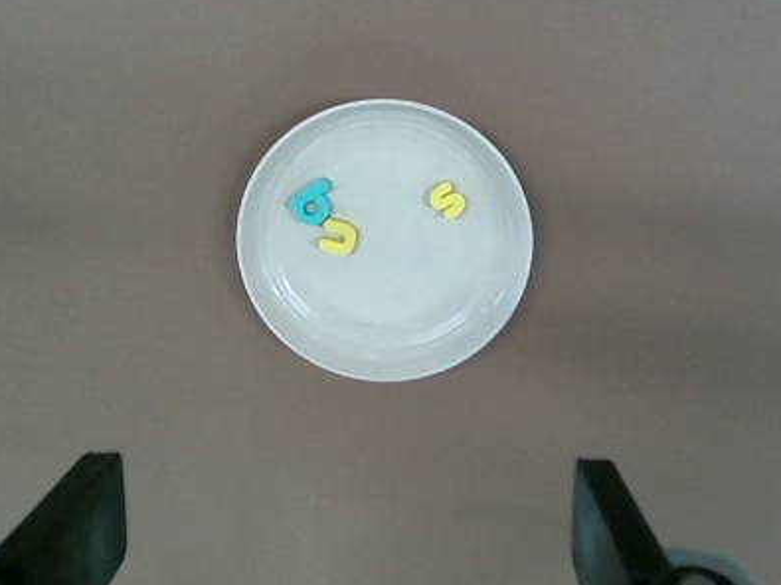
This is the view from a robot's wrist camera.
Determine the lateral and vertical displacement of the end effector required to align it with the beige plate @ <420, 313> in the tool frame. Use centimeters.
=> right by 2.4 centimeters and down by 6.7 centimeters
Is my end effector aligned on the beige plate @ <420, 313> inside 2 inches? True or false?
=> false
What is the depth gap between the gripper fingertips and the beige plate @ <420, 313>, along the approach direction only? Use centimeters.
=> 37.7 centimeters
